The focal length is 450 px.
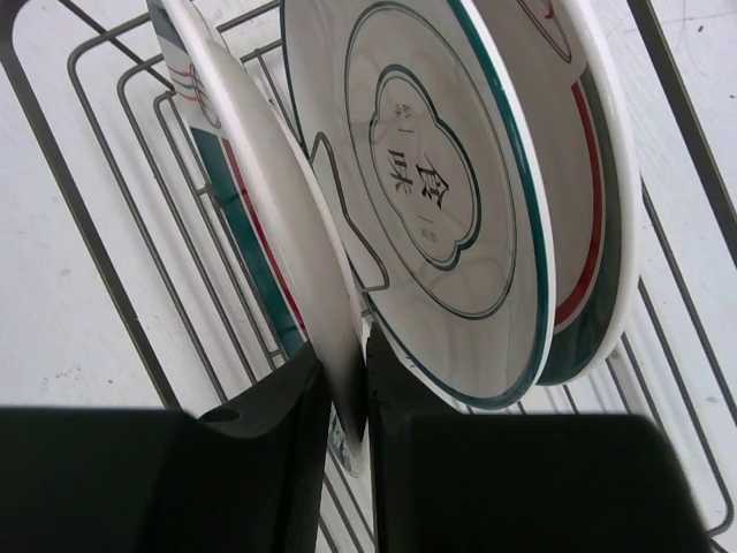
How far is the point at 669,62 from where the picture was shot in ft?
0.948

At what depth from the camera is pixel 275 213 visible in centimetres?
9.3

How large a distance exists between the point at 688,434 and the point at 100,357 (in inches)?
16.04

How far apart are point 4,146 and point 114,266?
0.106 metres

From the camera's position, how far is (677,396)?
30.7 cm

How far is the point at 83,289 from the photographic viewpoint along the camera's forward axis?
0.301 meters

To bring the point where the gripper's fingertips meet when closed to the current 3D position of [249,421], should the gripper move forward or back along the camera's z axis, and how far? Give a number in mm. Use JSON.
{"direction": "back", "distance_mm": 78}

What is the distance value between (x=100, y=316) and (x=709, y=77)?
432 mm

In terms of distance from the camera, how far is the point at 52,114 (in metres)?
0.294

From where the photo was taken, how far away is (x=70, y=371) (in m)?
0.305

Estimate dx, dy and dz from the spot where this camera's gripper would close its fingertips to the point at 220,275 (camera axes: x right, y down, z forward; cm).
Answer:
(-9.3, -2.2, 15.2)

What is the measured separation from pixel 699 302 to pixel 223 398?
328 millimetres

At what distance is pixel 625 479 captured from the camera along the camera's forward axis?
31mm

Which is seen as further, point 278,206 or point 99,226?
point 99,226

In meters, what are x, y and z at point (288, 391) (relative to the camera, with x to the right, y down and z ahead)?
(-0.016, 0.021, 0.089)

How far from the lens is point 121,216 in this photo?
0.299m

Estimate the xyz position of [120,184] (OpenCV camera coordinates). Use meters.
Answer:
(-0.163, -0.064, 0.293)

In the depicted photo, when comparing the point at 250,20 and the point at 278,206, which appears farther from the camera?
the point at 250,20

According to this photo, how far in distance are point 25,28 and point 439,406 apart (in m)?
0.366

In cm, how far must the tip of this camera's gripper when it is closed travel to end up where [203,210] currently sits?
19.1

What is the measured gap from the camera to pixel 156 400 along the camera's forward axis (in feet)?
1.006

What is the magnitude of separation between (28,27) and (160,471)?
1.227 feet

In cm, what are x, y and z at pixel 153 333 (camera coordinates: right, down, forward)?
(-14.6, 3.4, 30.4)

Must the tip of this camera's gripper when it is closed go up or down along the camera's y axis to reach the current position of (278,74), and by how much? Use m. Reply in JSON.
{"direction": "up", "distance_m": 0.153}

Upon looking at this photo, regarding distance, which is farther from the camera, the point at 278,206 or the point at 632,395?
the point at 632,395
